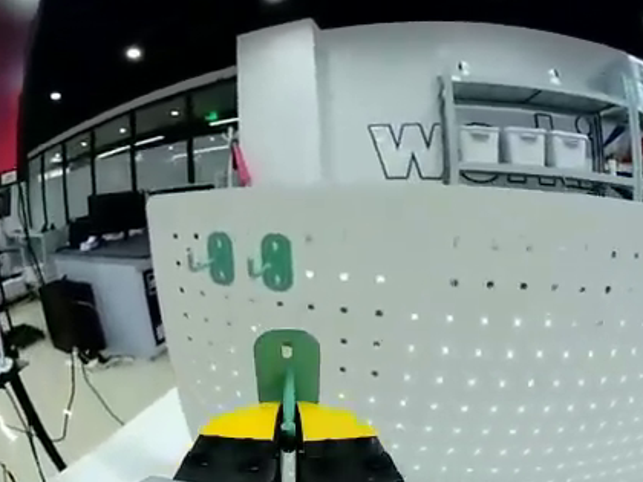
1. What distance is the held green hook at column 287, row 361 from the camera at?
0.12 metres
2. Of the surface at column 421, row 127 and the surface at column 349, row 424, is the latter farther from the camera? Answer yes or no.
no
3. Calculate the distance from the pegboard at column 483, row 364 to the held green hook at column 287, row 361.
0.17 metres
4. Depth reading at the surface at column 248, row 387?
0.28 metres
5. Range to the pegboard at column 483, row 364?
0.21 metres
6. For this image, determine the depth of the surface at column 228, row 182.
2.52 metres
